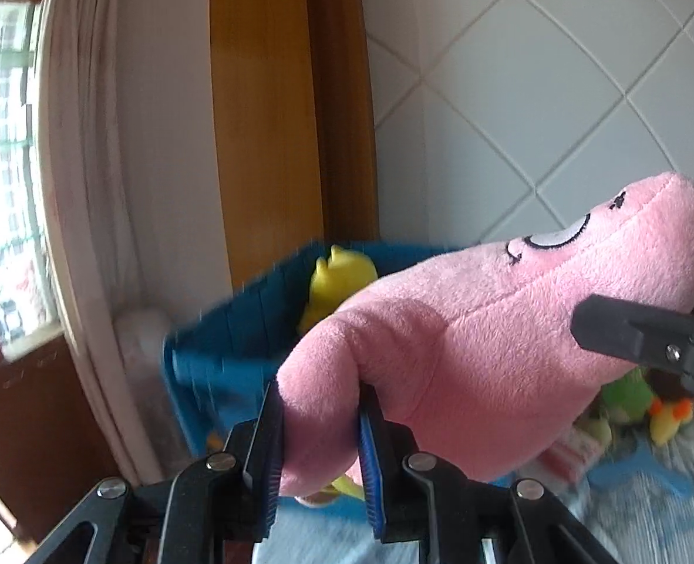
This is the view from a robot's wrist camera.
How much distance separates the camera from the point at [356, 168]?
Roughly 87.1 cm from the viewpoint.
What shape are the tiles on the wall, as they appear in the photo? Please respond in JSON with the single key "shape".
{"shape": "diamond"}
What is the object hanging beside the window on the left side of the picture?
It is a curtain.
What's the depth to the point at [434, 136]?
About 88.7 cm from the camera.
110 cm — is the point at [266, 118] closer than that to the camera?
Yes.
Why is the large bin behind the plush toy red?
It is blue, not red.
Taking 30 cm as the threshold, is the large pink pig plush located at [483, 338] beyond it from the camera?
No.
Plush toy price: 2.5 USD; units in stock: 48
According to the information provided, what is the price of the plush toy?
The price of the plush toy is 2.5 USD.
